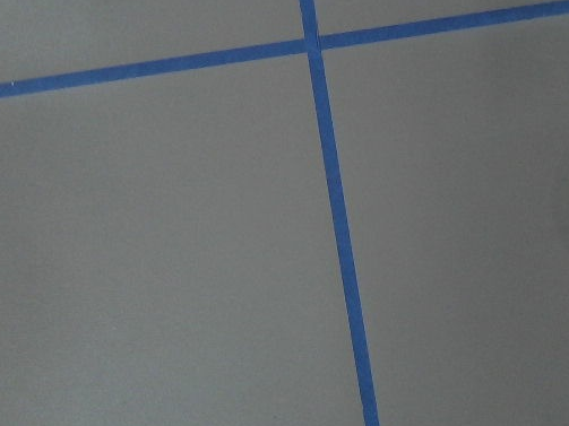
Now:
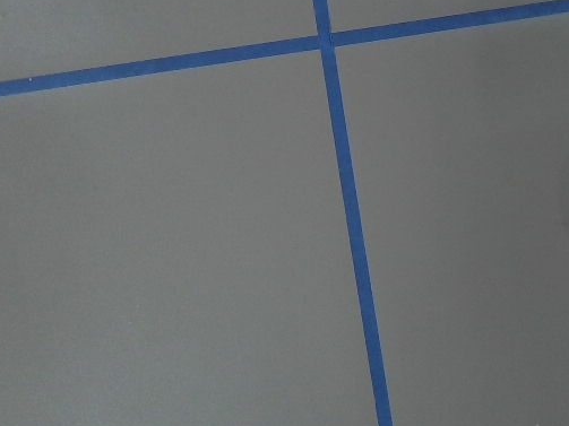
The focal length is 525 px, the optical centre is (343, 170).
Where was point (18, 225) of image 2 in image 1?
[3, 232]
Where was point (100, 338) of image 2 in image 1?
[85, 346]
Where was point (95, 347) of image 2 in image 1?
[81, 355]
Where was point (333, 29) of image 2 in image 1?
[320, 33]
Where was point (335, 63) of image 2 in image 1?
[322, 67]
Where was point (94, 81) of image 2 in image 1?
[77, 86]
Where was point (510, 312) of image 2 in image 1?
[502, 321]
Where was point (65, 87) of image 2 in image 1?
[48, 92]
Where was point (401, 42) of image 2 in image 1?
[390, 44]
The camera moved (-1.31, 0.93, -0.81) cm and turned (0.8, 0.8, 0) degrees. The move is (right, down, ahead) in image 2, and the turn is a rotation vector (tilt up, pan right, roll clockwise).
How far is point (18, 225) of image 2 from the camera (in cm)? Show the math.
Same point in image 1: (3, 232)
Lens distortion: small
Corrected for the turn = (3, 232) rotated by (-0.8, -0.8, 0) degrees = (-8, 240)
Shift in x = -8 − 18 = -26 px
Pixels from centre = -8 − 343 = -351 px
Depth = (focal length × move right − pixels from centre × move ahead) ÷ shift = (525 × (-1.31) − (-351) × (-0.81)) ÷ (-26) = (-687.75 − 284.31) ÷ (-26) = -972.06 ÷ (-26) = 37.4 cm
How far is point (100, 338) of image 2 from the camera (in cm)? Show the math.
Same point in image 1: (85, 346)
Lens distortion: small
Corrected for the turn = (85, 346) rotated by (-0.8, -0.8, 0) degrees = (75, 355)
Shift in x = 75 − 100 = -25 px
Pixels from centre = 75 − 343 = -268 px
Depth = (focal length × move right − pixels from centre × move ahead) ÷ shift = (525 × (-1.31) − (-268) × (-0.81)) ÷ (-25) = (-687.75 − 217.08) ÷ (-25) = -904.83 ÷ (-25) = 36.2 cm
